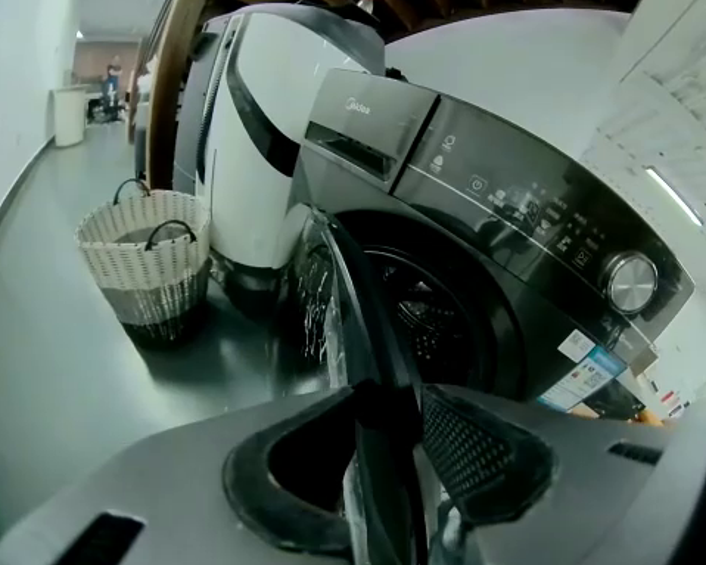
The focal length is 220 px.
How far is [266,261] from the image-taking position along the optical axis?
749 millimetres

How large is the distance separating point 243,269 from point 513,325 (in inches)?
31.63

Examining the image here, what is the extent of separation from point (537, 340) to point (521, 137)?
0.228 meters

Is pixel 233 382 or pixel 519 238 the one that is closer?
pixel 519 238

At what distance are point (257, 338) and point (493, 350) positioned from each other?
81.1cm

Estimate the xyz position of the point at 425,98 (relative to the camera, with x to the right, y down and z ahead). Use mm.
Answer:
(75, -208, 197)

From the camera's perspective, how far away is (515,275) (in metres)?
0.204

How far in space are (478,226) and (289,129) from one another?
573 mm

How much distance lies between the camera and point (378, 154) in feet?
0.835

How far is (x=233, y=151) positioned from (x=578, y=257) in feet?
2.566

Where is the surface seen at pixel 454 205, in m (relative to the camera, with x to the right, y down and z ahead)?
(0.111, -0.085, 0.221)

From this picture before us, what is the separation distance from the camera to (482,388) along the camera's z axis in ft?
0.913

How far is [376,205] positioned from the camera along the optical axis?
0.279 m

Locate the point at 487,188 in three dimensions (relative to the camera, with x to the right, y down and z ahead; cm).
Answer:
(13.7, -9.9, 19.5)

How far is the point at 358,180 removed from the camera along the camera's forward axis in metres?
0.285

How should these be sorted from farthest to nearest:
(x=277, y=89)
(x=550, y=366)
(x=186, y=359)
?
(x=186, y=359), (x=277, y=89), (x=550, y=366)

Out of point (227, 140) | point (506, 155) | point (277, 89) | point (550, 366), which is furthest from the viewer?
point (227, 140)

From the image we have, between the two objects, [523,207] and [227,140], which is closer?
[523,207]

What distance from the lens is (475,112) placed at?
177 millimetres

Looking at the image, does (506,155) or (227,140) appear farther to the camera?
(227,140)

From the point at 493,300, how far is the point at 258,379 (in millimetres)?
790

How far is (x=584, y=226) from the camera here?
14.6 centimetres

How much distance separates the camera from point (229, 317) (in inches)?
33.56
